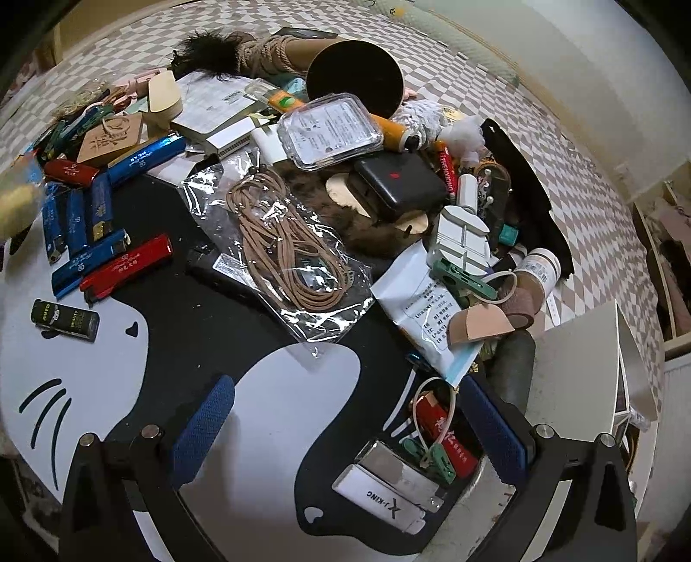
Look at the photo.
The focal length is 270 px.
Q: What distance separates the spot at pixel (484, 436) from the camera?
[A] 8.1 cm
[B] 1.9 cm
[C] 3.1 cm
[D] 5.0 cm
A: A
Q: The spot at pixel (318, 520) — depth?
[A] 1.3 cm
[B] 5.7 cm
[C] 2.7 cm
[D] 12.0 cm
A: D
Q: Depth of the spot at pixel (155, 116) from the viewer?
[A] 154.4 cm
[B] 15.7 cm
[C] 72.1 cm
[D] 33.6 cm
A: B
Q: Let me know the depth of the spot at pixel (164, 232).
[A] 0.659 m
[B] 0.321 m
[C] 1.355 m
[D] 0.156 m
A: D
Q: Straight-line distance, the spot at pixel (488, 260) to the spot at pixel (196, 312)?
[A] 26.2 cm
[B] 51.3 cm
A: A
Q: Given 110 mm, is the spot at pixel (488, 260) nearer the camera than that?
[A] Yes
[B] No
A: B
